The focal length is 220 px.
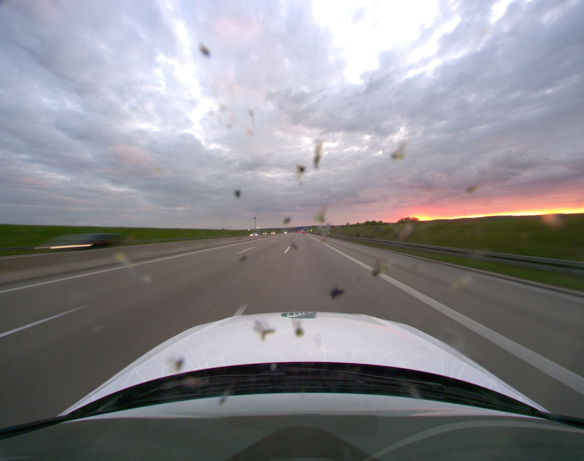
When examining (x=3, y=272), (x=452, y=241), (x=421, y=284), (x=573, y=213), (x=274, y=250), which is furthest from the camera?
(x=274, y=250)

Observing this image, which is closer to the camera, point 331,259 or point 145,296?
point 145,296

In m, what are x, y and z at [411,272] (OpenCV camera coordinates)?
(3.88, 1.45, 7.37)

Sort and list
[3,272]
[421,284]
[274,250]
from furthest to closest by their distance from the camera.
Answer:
[274,250] > [3,272] > [421,284]

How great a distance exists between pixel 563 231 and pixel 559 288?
196 inches

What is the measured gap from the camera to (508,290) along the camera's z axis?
5164mm

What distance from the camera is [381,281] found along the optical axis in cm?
630

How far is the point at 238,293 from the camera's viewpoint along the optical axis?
5413 mm

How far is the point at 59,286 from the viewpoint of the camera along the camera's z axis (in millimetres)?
6337

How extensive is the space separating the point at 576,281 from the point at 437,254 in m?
5.51

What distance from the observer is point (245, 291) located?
5554 millimetres

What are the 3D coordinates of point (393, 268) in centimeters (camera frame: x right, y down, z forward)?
(372, 148, 840)

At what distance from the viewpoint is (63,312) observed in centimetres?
425

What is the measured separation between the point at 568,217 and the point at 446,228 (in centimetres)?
657

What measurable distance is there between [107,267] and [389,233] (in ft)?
75.6

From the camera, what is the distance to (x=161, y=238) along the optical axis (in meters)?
49.0

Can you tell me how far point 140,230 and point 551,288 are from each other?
5700cm

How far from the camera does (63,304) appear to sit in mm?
4786

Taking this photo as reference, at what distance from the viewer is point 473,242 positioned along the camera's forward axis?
37.6 feet

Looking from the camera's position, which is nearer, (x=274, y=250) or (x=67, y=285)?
(x=67, y=285)

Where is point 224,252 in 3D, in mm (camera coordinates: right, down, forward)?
(-5414, 1730, 16657)

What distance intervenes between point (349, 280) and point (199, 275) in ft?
17.0

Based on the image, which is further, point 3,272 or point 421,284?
point 3,272
